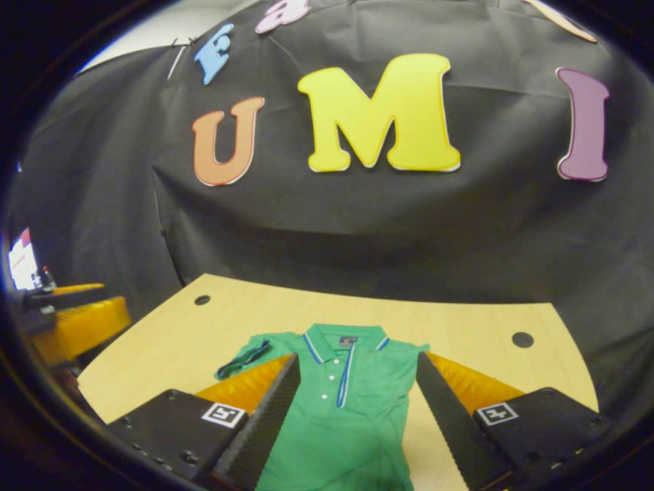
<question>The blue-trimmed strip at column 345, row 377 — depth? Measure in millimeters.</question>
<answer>353mm</answer>
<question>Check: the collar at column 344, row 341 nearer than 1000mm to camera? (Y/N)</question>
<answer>Y</answer>
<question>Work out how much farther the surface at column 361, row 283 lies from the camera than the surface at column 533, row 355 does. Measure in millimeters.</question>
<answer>350mm</answer>
